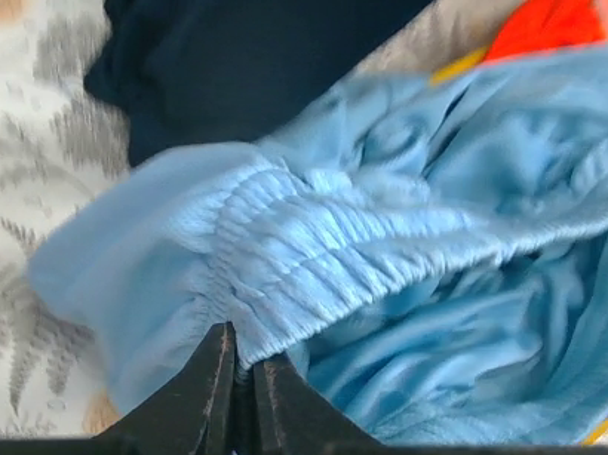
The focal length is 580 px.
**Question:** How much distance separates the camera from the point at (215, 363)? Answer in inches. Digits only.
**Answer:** 4.4

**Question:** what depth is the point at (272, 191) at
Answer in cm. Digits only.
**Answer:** 15.1

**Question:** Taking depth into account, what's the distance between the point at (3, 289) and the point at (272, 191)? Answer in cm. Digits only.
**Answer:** 20.5

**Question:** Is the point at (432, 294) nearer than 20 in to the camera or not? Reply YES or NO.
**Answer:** YES

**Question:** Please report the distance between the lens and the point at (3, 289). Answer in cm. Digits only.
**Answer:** 28.7

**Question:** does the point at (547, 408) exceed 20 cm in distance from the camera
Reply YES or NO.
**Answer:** YES

